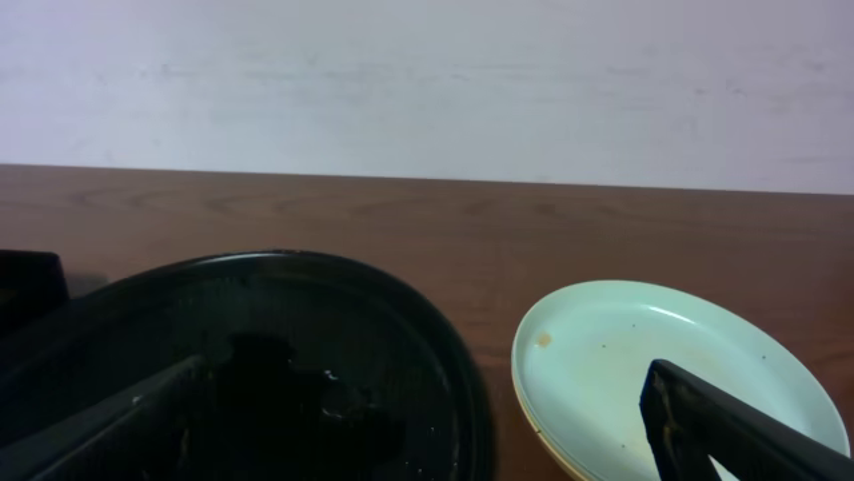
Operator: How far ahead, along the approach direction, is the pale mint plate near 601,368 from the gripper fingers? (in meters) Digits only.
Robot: 0.167
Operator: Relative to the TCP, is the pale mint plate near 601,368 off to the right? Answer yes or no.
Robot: yes
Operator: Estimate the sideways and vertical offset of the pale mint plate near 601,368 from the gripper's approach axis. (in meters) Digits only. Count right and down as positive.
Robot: 0.124, 0.137
